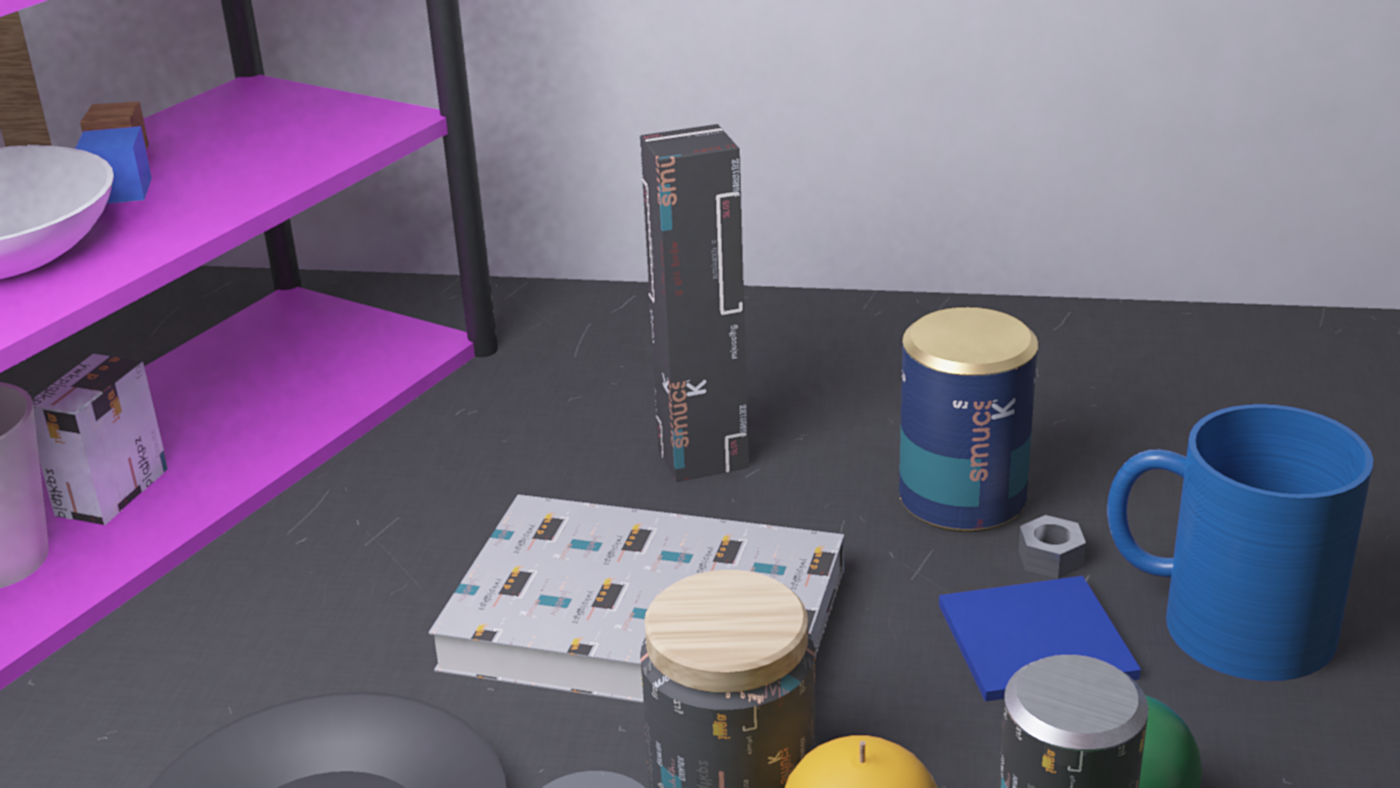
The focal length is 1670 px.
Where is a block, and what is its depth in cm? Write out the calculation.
Position in the image: (121, 161)
Edges: (110, 129), (117, 202)
Span in the image = √((117 - 110)² + (202 - 129)²) = 73 px
Physical span ≈ 4.3 cm
Depth = focal length × physical span / span in the image = 1670 × 4.3 / 73 = 98.4 cm
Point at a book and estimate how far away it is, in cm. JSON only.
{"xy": [600, 586], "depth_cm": 87.9}
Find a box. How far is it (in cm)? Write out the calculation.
Position in the image: (98, 438)
Edges: (80, 364), (115, 515)
Span in the image = √((115 - 80)² + (515 - 364)²) = 155 px
Physical span ≈ 9.0 cm
Depth = focal length × physical span / span in the image = 1670 × 9.0 / 155 = 97.0 cm
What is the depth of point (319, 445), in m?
1.041
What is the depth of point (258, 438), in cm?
105.1
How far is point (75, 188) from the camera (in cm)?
93.8
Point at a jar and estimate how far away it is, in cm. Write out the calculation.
Position in the image: (727, 682)
Edges: (642, 679), (814, 679)
Span in the image = 814 - 642 = 172 px
Physical span ≈ 7.5 cm
Depth = focal length × physical span / span in the image = 1670 × 7.5 / 172 = 72.8 cm
